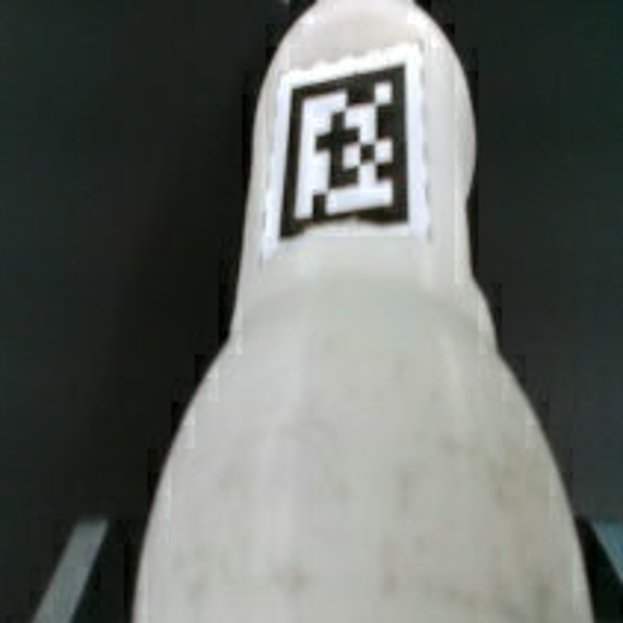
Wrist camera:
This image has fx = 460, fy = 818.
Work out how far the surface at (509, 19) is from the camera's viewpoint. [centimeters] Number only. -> 15.8
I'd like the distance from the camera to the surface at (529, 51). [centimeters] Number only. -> 15.6
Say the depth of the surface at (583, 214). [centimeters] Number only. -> 14.4
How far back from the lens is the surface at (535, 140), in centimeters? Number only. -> 14.7
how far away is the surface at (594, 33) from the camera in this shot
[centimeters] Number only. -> 16.4
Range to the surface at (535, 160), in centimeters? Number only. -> 14.6
